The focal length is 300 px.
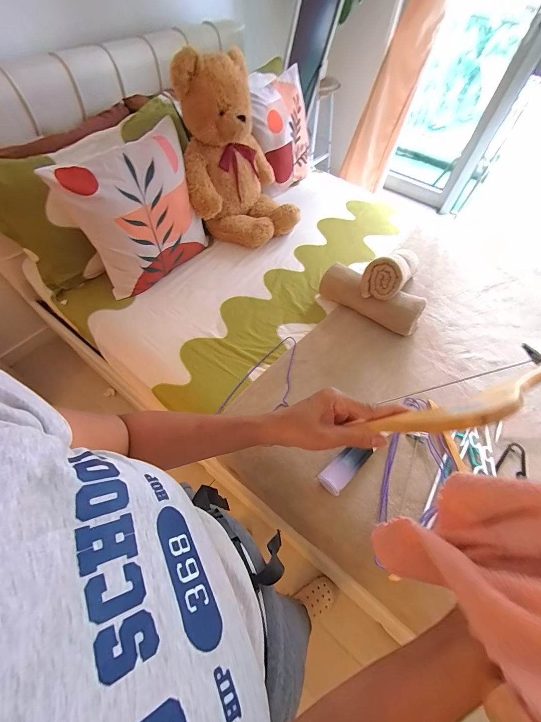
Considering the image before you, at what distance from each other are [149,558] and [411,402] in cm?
78.2

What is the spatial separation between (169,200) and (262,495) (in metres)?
0.892

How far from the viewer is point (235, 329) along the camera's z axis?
93.2 centimetres

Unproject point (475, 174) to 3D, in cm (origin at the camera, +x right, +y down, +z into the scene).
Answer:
(130.4, -119.0, 187.8)

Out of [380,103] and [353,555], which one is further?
[380,103]

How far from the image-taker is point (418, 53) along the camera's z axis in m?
1.376

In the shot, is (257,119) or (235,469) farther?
(257,119)

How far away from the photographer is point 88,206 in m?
0.801

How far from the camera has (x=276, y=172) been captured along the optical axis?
1.202 metres

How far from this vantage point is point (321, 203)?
134.4 centimetres

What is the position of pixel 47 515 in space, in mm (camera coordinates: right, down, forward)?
(-122, 84, 163)

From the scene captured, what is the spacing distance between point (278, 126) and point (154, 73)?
1.818 feet

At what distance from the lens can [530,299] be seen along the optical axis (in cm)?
104.1

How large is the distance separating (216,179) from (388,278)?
657mm

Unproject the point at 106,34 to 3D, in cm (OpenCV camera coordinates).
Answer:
(-61.1, -121.5, 107.5)

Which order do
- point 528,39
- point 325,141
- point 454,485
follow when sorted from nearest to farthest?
point 454,485, point 528,39, point 325,141

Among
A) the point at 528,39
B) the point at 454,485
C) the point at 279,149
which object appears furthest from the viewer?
the point at 528,39

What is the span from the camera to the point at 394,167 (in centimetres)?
218.4

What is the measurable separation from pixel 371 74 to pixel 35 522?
8.938 feet

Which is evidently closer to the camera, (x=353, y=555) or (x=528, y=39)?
(x=353, y=555)

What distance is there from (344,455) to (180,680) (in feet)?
1.931

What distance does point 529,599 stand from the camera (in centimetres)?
19.9

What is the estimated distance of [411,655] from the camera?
24.3 cm
